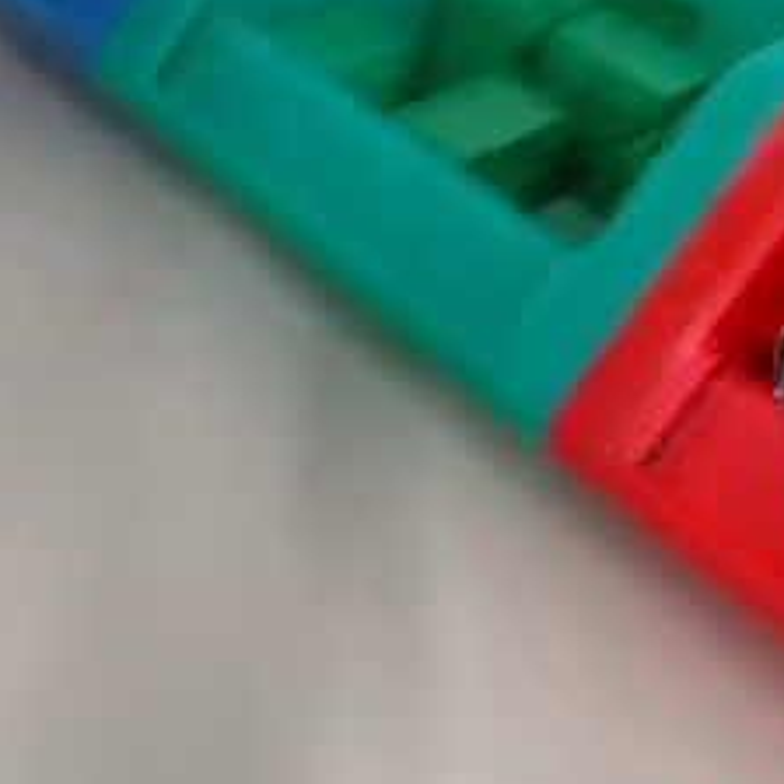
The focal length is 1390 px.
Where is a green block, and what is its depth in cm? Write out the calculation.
Position in the image: (491, 127)
Edge pixels: (445, 91), (551, 166)
Apparent size = sqrt((551 - 445)**2 + (166 - 91)**2) = 130 px
Actual size ~ 2.5 cm
Distance from the camera = focal length * actual size / apparent size = 1390 * 2.5 / 130 = 26.7 cm
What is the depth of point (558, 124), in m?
0.273
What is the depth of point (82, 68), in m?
0.276
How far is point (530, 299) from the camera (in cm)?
22.0
